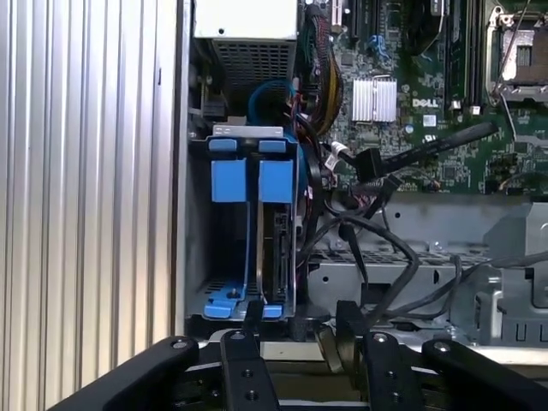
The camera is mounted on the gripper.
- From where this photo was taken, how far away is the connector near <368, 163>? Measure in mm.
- 155 millimeters.
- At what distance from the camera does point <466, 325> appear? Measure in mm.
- 243 millimeters.
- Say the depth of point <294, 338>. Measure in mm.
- 210 millimeters.
